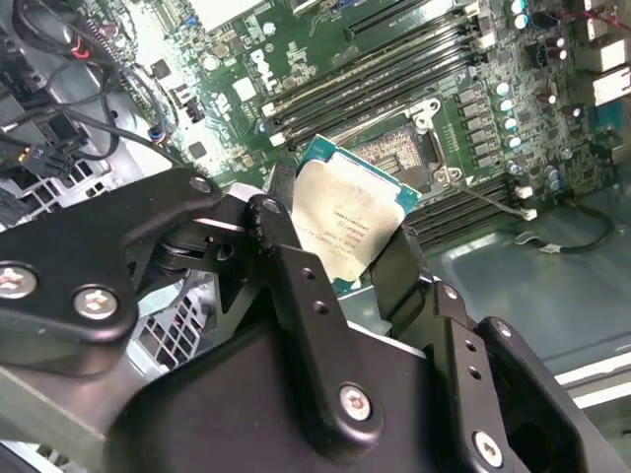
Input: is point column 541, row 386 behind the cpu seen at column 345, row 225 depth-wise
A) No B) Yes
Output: A
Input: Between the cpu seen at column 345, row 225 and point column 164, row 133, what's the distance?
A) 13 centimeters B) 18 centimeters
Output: B
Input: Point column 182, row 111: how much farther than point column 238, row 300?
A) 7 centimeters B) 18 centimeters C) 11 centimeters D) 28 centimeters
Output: B
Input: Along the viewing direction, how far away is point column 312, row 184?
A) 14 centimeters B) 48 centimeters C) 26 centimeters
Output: A
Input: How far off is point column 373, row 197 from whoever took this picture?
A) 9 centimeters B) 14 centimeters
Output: B
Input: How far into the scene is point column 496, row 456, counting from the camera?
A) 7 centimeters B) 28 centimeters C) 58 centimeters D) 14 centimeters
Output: A
